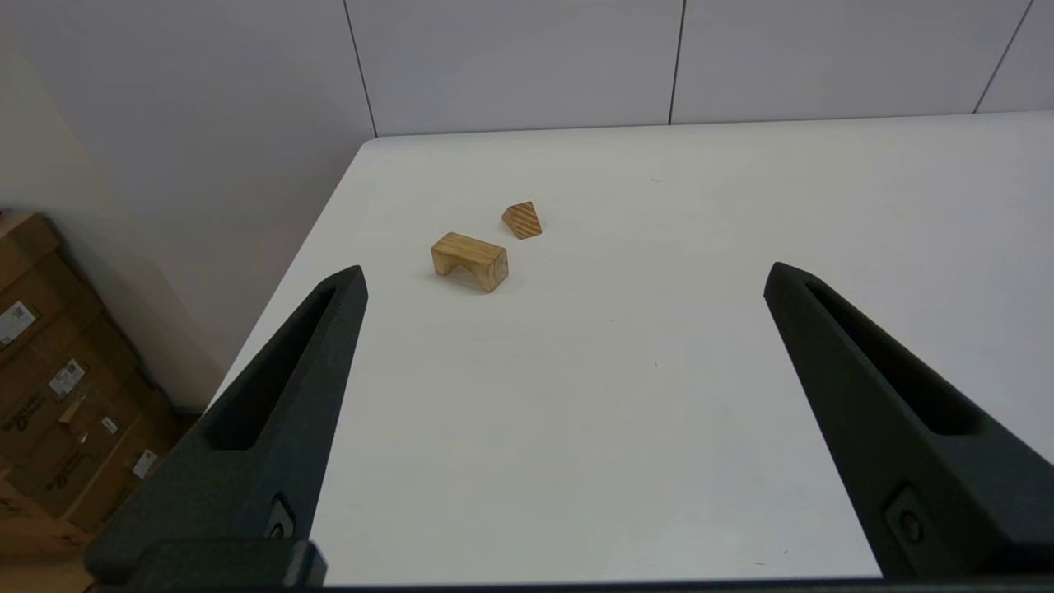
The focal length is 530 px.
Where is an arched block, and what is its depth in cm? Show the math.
Location: (470, 259)
Edge pixels: (431, 248), (508, 274)
Span in the image = √((508 − 431)² + (274 − 248)²) = 81 px
Physical span ≈ 7.1 cm
Distance from the camera = focal length × physical span ÷ span in the image = 530 × 7.1 ÷ 81 = 46.5 cm
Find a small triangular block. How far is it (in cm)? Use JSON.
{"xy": [522, 220], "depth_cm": 52.0}
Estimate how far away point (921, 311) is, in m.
0.422
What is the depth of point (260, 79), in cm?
66.1
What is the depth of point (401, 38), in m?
0.633
